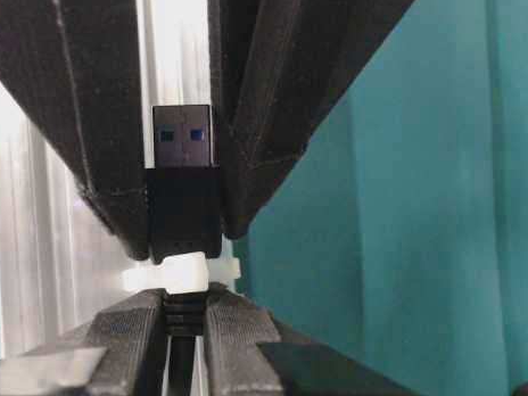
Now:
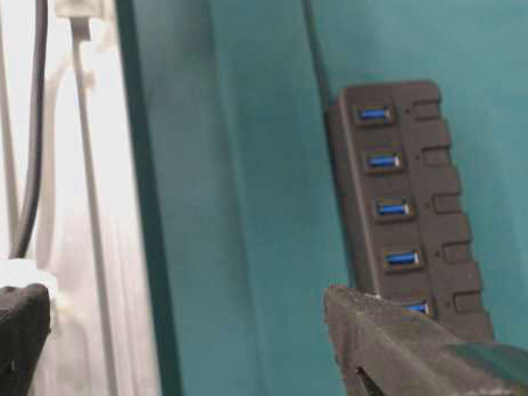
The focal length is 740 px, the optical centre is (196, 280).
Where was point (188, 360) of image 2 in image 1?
out of view
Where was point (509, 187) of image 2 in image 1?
out of view
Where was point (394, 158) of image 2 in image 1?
out of view
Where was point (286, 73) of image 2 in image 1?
[462, 331]
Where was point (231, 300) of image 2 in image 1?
out of view
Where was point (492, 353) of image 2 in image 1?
on the gripper
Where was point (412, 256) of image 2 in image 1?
out of view
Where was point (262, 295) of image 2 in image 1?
out of view
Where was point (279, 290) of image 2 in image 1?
out of view
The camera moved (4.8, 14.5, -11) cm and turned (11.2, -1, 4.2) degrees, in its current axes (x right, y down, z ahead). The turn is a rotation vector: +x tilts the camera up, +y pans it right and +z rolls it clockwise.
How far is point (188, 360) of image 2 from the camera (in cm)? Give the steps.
Match in image 1: out of view, so can't triangulate
Depth by eye: about 29.7 cm
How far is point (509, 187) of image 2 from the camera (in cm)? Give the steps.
Match in image 1: out of view, so can't triangulate
Depth by eye: about 32.9 cm
